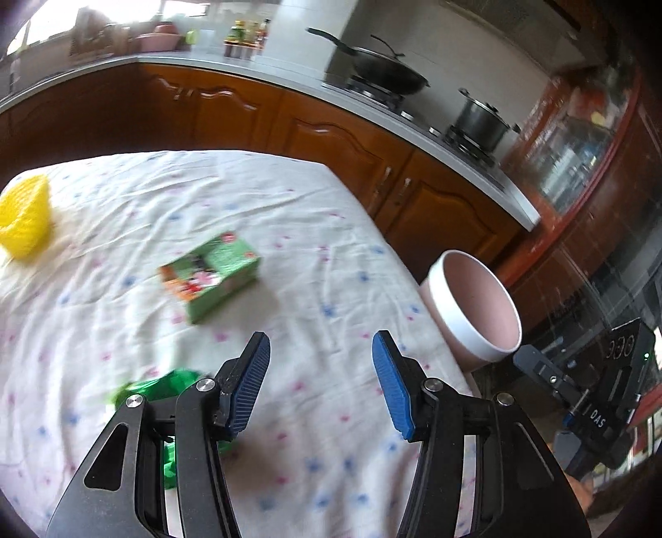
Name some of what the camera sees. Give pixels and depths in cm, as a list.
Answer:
- flowered white cloth (248, 207): 31.1 cm
- grey countertop (265, 79): 64.6 cm
- black wok (385, 70): 67.3 cm

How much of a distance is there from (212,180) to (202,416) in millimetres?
334

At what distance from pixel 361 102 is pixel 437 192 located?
0.36 metres

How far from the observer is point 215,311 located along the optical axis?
0.21 metres

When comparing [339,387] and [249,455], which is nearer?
[249,455]

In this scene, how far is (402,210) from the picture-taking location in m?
0.79

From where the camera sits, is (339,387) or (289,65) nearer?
(339,387)

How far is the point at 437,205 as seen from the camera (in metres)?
0.73

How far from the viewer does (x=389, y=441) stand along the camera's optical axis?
17.5cm

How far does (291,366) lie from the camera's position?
199 millimetres

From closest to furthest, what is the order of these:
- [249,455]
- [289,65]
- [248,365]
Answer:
1. [248,365]
2. [249,455]
3. [289,65]

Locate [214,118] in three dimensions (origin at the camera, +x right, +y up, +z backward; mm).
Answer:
(-398, 588, -793)

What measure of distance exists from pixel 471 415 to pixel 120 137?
1521 millimetres

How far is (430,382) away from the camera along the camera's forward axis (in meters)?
0.08

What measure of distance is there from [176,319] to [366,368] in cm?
17.2

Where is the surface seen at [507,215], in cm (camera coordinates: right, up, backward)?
(60.3, 18.2, -64.2)

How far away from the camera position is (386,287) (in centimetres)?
29.9

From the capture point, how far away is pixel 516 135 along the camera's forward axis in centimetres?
83.3
